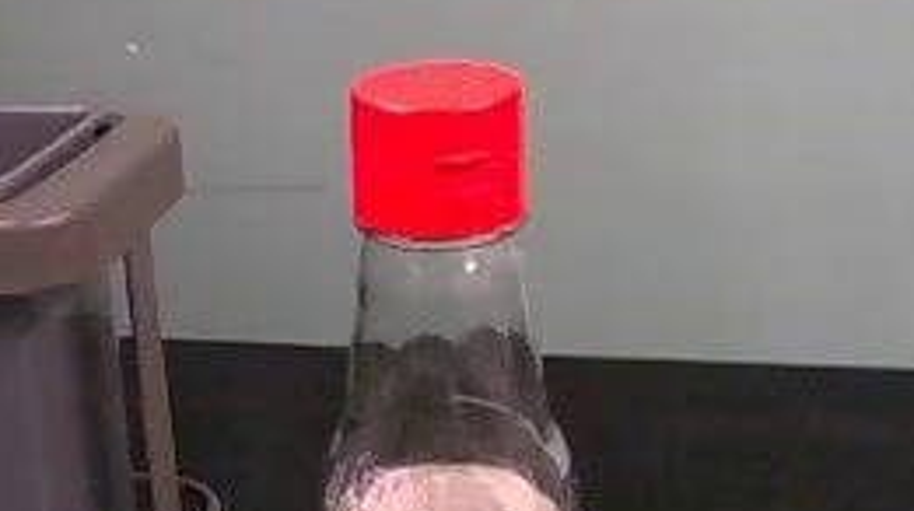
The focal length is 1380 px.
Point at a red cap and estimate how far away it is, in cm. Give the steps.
Location: (442, 173)
Endpoints: (355, 150), (523, 150)
Apparent size = 523 − 355 = 168 px
True size ≈ 2.7 cm
Depth = focal length × true size / apparent size = 1380 × 2.7 / 168 = 22.2 cm
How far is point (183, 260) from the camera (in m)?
0.873
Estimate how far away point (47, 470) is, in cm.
23.4
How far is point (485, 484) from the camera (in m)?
0.232
